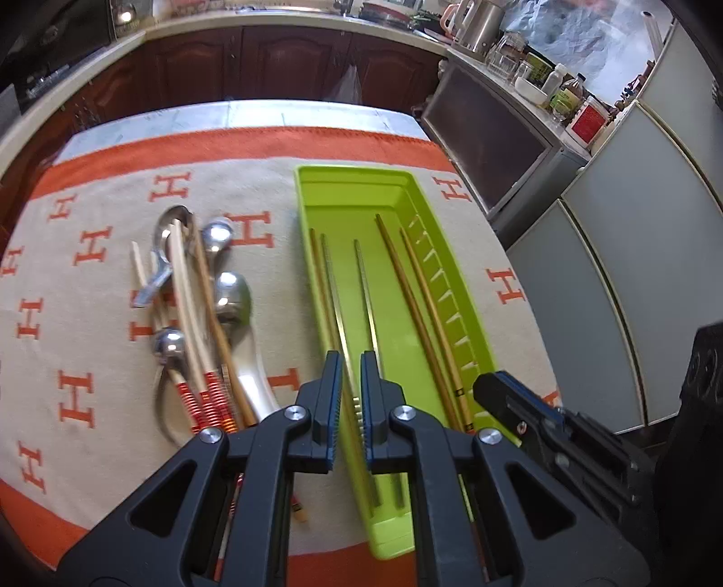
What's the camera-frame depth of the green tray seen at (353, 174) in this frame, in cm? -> 25
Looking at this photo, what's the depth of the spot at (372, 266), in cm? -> 25
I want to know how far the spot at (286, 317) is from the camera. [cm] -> 21
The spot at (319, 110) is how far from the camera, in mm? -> 386
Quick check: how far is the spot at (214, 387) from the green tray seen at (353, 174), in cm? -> 21
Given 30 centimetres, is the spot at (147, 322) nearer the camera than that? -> yes
